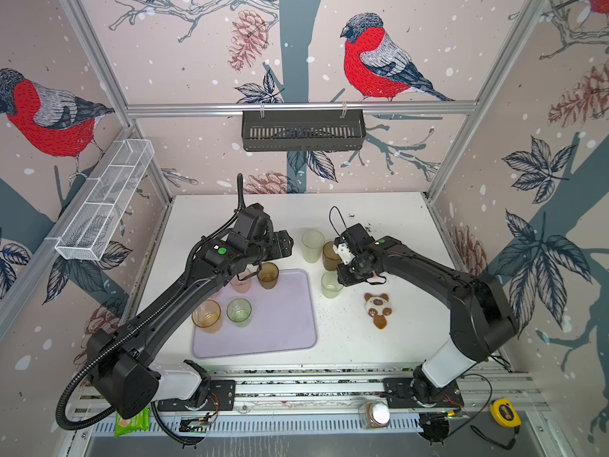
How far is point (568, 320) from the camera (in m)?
0.652
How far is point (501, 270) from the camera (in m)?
0.859
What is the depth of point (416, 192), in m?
1.237
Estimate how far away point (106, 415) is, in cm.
43.3
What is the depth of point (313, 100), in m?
0.954
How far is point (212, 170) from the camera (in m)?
1.165
